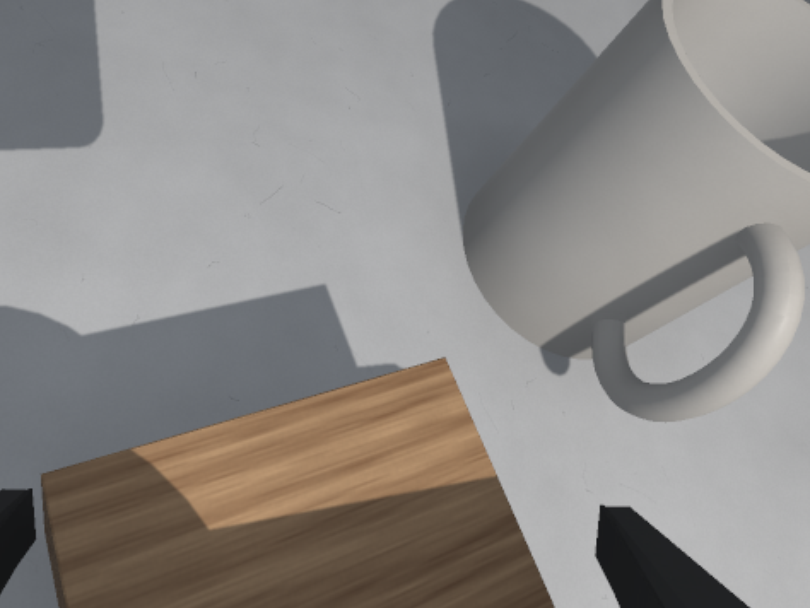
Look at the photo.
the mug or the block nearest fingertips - the block
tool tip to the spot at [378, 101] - 17.1 cm
